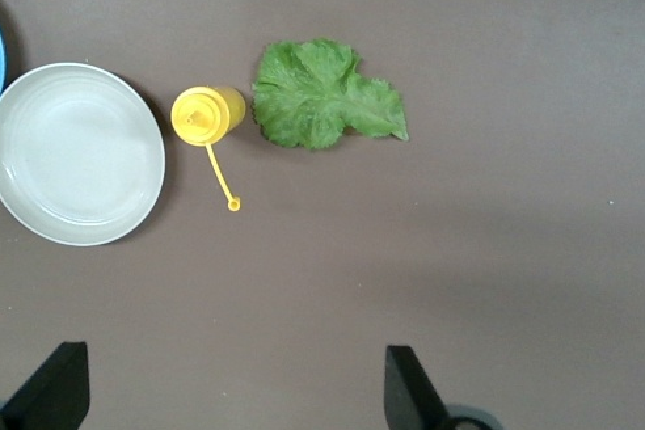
Operator: Where would you grab the yellow squeeze bottle at column 206, row 112, its left or right side, to pull it in toward the middle of the image?
Robot: right
Operator: If a cursor moved straight across the picture from left to right, would it pass the yellow squeeze bottle at column 206, row 112 before the green lettuce leaf?
Robot: yes
